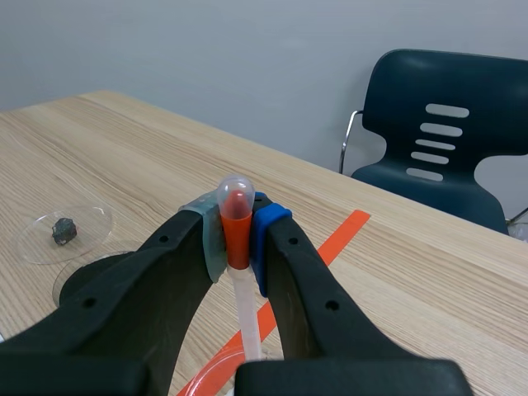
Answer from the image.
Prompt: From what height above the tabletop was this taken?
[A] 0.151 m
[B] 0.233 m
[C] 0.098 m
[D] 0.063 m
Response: B

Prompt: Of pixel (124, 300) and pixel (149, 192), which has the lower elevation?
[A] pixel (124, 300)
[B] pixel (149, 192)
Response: B

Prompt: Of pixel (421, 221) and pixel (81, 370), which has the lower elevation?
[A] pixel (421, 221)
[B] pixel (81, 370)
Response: A

